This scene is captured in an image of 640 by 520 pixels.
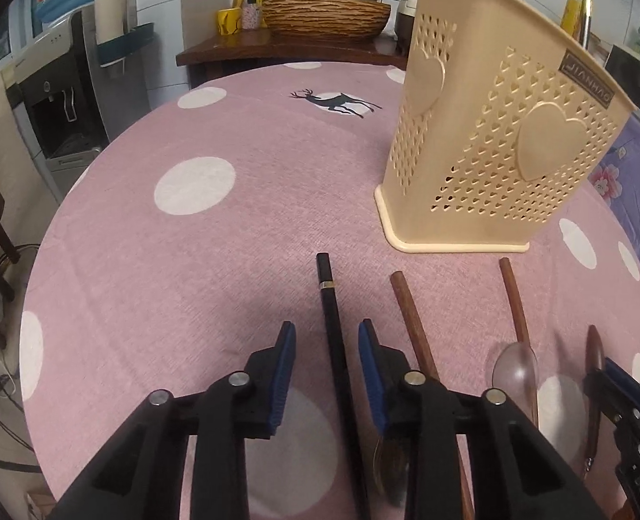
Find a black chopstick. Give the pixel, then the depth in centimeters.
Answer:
(334,342), 12.8 centimeters

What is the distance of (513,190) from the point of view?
12.3 centimetres

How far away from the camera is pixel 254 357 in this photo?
0.093 metres

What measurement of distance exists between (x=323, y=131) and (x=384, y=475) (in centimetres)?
27.2

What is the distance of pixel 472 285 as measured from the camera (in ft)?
0.513

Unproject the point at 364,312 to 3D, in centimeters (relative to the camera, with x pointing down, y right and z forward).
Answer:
(2.8, 2.4, 14.2)

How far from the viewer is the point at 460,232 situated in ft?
0.514

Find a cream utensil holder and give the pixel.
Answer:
(494, 148)

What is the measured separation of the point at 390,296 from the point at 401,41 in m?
0.730

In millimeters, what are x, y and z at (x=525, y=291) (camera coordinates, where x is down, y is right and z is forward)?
(23, 150, 156)

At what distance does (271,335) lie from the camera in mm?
131

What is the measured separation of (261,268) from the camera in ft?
0.502

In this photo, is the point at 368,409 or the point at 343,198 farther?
the point at 343,198

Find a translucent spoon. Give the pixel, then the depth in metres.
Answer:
(515, 364), 0.112 metres

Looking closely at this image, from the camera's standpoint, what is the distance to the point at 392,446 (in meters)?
0.102

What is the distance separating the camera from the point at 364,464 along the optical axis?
0.098 m

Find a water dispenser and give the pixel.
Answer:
[61,90]

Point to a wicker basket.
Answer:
(325,15)

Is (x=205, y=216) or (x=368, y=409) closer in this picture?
(x=368, y=409)

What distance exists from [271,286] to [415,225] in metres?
0.090

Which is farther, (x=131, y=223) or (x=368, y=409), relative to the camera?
(x=131, y=223)

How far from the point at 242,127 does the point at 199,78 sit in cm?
63.8
